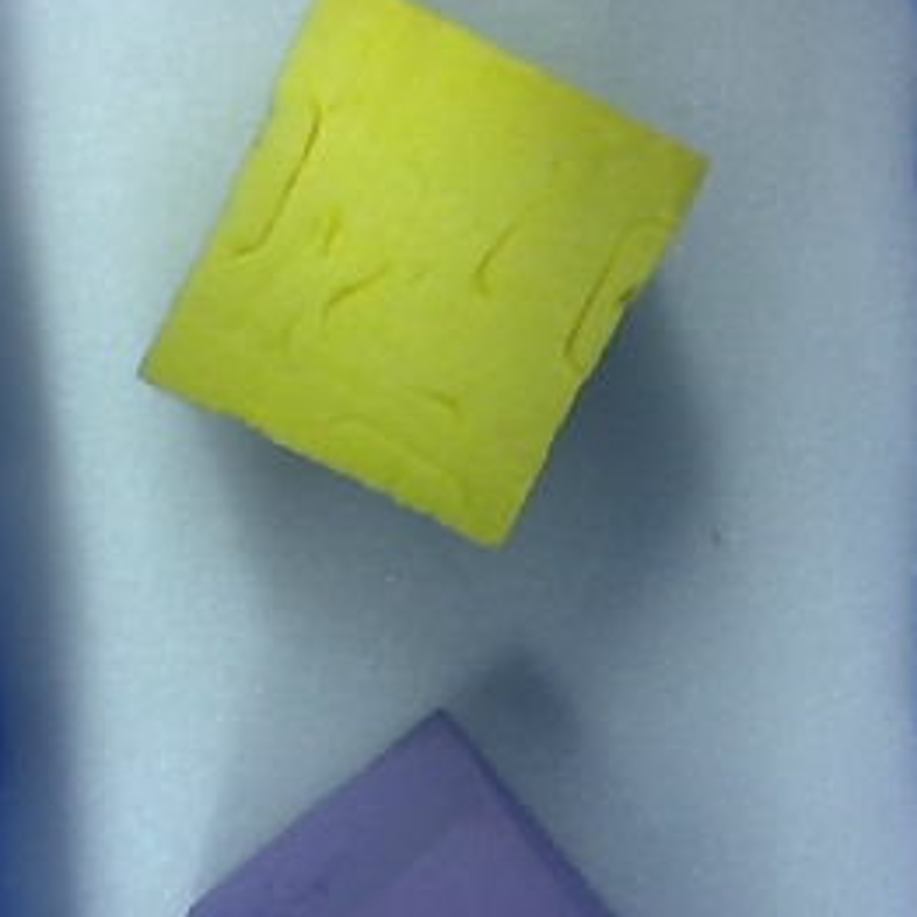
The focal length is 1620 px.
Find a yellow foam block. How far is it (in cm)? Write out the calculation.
Pixel: (432, 250)
Endpoints: (322, 460), (523, 59)
Size in the image = sqrt((523 - 322)^2 + (460 - 59)^2) = 449 px
Real size: about 6.1 cm
Depth = focal length * real size / size in the image = 1620 * 6.1 / 449 = 22.0 cm
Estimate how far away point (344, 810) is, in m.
0.280
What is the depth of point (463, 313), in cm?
22.4
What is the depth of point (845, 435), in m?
0.286
